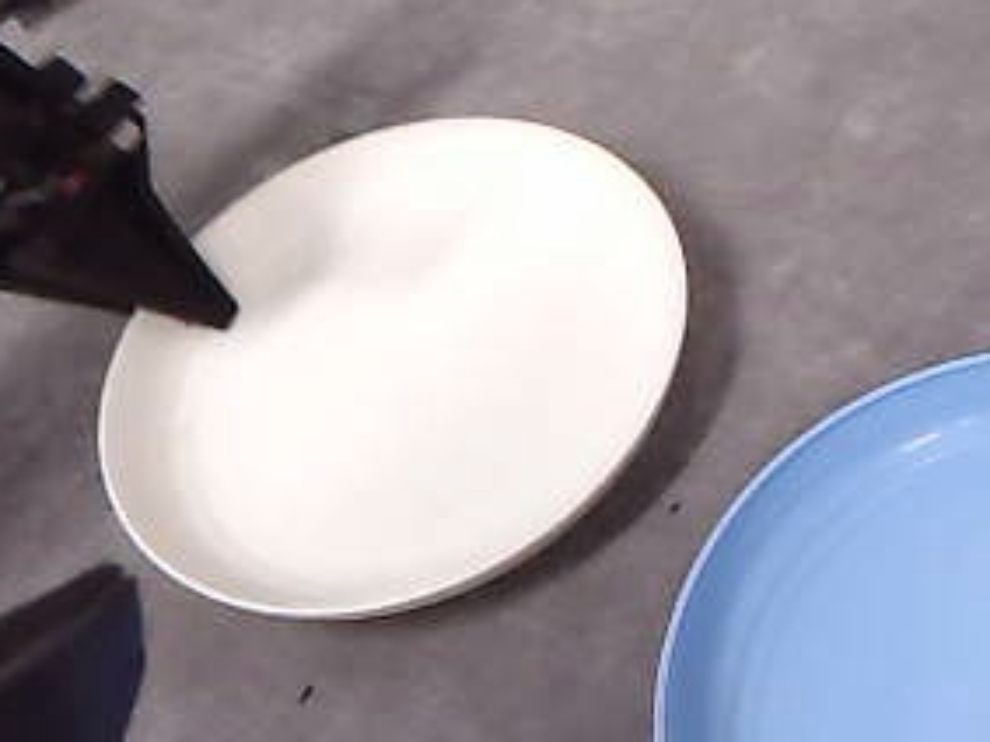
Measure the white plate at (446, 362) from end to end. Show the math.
Real span ≈ 20.2 cm
Opposite edges: (116, 508), (673, 229)
Apparent span = √((673 - 116)² + (508 - 229)²) = 623 px
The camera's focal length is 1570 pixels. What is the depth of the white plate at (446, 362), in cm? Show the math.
Depth = focal length · real span / apparent span = 1570 · 20.2 / 623 = 50.9 cm
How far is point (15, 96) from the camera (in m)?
0.50
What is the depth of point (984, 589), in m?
0.43
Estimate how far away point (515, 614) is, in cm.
47.4
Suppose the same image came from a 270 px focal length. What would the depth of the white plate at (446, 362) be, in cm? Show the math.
Depth = focal length · real span / apparent span = 270 · 20.2 / 623 = 8.8 cm
